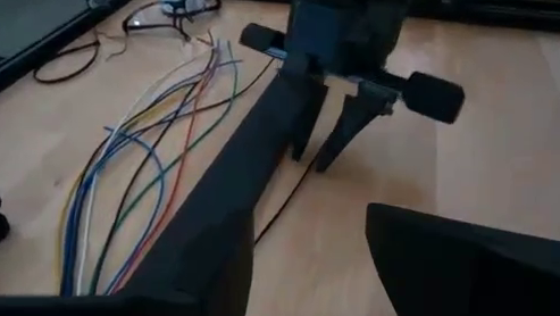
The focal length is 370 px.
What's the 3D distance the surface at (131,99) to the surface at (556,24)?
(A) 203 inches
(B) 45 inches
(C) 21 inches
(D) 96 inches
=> (C) 21 inches
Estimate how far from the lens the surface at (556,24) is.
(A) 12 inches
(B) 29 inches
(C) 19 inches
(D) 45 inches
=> (C) 19 inches
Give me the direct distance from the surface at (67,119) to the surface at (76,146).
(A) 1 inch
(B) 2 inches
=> (B) 2 inches
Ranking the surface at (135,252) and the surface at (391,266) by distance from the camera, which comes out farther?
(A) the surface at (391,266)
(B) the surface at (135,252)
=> (B) the surface at (135,252)
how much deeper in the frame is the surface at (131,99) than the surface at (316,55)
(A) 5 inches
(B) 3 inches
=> (A) 5 inches
